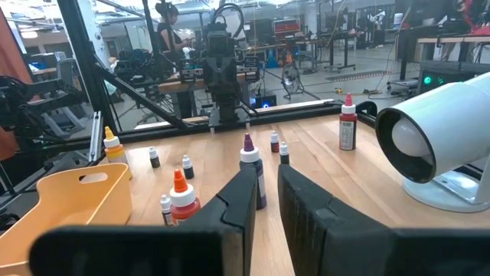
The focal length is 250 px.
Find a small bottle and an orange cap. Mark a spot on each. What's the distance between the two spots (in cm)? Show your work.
Small bottle: pixel (186, 205), depth ~ 27.8 cm
Orange cap: pixel (179, 180), depth ~ 27.8 cm
Gap in the image plane ~ 2.9 cm
Depth gap = 27.8 - 27.8 = 0.0 cm
Total distance = sqrt(gap in the image plane**2 + depth gap**2) = sqrt(2.9**2 + 0.0**2) = 2.9 cm
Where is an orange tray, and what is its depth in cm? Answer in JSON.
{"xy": [86, 202], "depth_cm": 41.0}
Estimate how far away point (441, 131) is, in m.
0.29
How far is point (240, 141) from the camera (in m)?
0.66
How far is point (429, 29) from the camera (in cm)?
367.8
